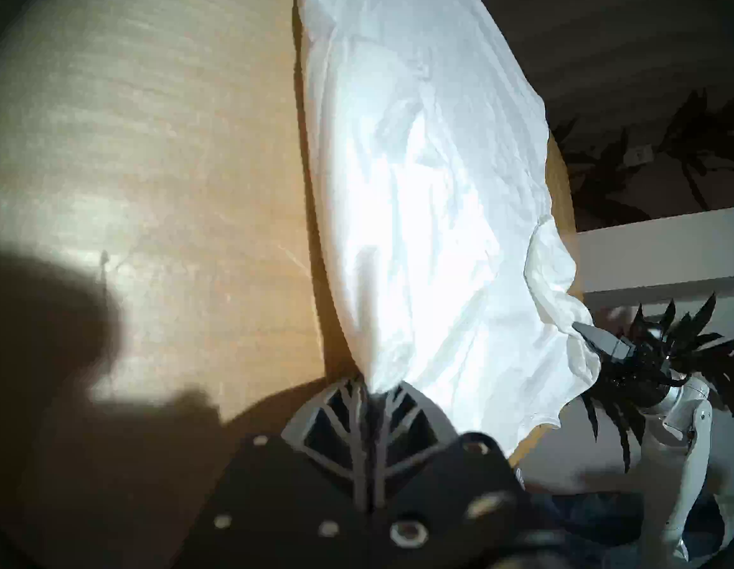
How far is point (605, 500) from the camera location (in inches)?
30.44

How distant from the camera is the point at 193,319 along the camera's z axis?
8.0 centimetres

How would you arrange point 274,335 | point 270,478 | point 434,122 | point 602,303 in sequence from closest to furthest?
point 270,478
point 274,335
point 434,122
point 602,303

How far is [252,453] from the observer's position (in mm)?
72

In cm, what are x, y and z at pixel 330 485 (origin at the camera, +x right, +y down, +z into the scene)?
(-0.8, 4.3, 6.2)

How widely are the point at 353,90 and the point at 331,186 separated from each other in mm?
50

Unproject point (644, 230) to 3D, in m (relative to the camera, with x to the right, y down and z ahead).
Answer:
(0.874, -0.175, 0.839)

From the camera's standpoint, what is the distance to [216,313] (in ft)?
0.276

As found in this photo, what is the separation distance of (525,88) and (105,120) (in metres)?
0.574

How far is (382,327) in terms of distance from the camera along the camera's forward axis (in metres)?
0.117

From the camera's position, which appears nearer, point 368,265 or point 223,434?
point 223,434

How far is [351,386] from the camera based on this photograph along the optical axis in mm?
113

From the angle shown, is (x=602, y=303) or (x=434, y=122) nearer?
(x=434, y=122)

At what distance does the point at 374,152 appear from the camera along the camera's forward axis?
133mm

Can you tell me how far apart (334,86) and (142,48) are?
7.1 cm

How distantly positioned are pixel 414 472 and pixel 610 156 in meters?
1.555

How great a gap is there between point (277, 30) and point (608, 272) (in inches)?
44.97

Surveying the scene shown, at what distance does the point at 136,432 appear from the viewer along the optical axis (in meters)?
0.066

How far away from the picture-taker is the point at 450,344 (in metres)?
0.165

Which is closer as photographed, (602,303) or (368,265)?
(368,265)

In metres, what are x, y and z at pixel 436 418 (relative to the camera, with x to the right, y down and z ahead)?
(0.021, 0.041, 0.091)

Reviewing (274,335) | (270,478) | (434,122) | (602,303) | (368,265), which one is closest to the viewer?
(270,478)

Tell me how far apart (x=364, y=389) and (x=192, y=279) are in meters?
0.070
